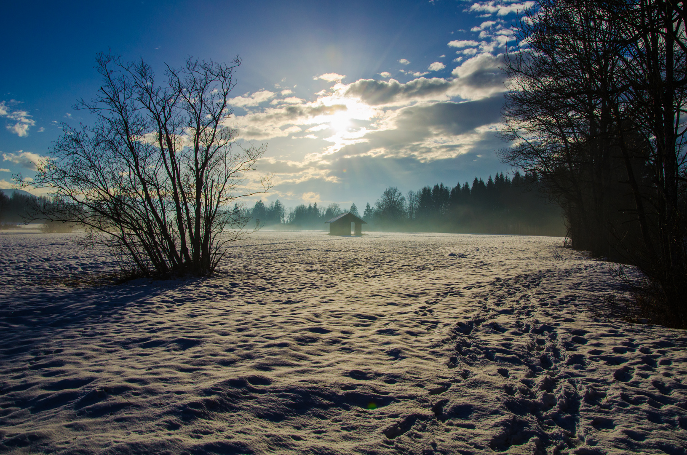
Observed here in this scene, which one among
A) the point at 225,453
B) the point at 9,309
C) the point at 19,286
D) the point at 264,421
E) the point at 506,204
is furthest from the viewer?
the point at 506,204

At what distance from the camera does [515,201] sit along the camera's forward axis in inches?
2598

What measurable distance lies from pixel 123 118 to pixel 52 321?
6.86m

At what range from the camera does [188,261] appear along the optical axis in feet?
36.2

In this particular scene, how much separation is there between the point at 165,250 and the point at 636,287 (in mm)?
13262

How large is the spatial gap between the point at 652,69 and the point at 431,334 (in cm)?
604

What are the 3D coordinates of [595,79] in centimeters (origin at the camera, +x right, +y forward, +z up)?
(501, 574, 294)

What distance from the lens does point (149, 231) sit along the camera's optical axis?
10016 mm

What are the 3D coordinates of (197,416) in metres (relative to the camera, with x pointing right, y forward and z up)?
(-1.34, 2.66, -1.74)

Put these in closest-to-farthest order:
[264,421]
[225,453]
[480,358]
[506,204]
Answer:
[225,453] < [264,421] < [480,358] < [506,204]

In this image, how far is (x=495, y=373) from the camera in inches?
145

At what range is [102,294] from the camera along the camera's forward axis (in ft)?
26.7

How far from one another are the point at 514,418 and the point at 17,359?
6223 mm

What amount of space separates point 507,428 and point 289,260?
14.2 metres

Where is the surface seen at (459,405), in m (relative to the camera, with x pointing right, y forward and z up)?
(1.20, 2.99, -1.84)

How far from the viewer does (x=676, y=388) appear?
326cm

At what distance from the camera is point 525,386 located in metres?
3.36

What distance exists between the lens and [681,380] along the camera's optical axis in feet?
11.2

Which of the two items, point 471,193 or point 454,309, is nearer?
point 454,309

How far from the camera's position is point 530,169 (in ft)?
52.9

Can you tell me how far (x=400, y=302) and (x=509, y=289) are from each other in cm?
374

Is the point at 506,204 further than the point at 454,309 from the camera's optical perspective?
Yes

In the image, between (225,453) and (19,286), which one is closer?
(225,453)
